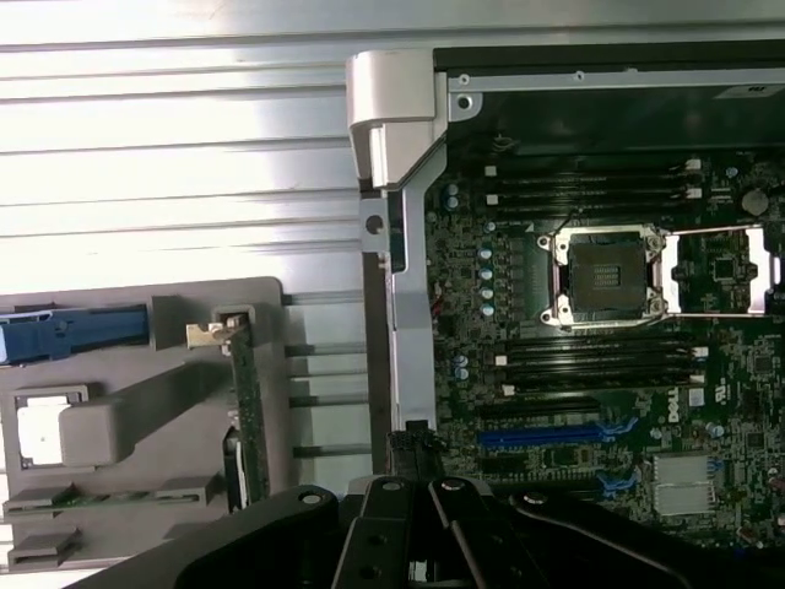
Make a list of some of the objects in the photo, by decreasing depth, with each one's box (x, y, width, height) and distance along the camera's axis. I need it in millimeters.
green computer motherboard: [426, 146, 359, 401], 358 mm
open computer chassis: [348, 42, 437, 508], 354 mm
silver CPU chip: [17, 395, 53, 71], 345 mm
blue plastic tool: [0, 306, 148, 60], 234 mm

